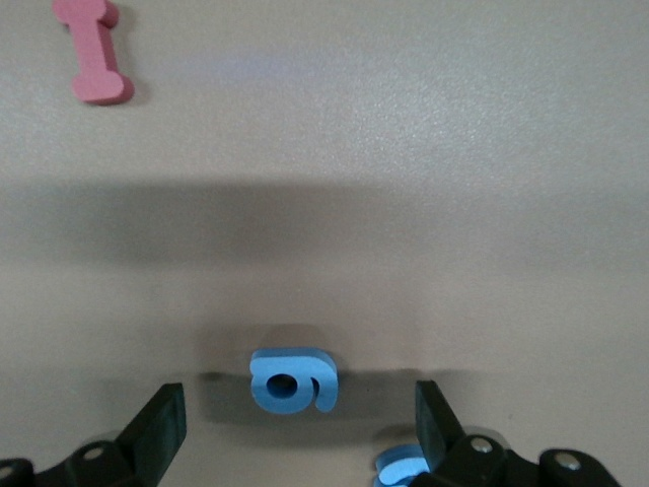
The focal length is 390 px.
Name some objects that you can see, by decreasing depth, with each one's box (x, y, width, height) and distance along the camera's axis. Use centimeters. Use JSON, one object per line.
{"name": "blue foam letter", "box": [249, 348, 90, 66], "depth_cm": 15.2}
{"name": "blue foam letter", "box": [374, 444, 55, 43], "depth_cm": 15.1}
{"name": "pink foam letter", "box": [53, 0, 81, 105], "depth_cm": 12.5}

